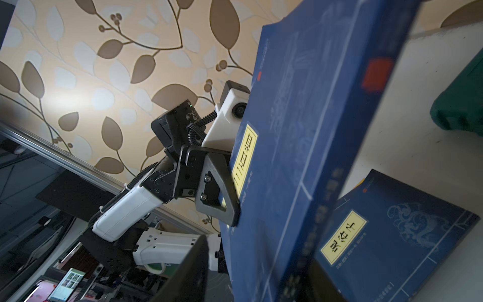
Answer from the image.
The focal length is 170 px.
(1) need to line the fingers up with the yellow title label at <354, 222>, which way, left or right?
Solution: right
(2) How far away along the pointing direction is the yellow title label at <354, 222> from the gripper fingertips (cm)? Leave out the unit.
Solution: 14.8
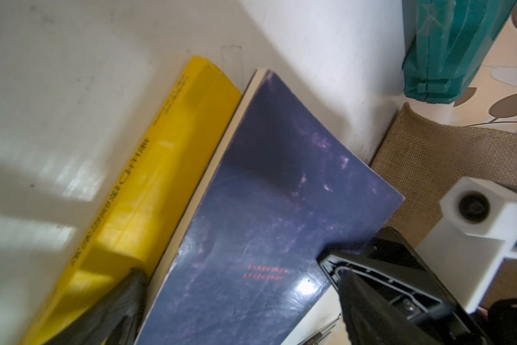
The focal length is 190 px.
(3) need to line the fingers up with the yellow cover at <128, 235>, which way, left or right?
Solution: left
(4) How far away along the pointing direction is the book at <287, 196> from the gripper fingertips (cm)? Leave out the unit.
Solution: 3.2
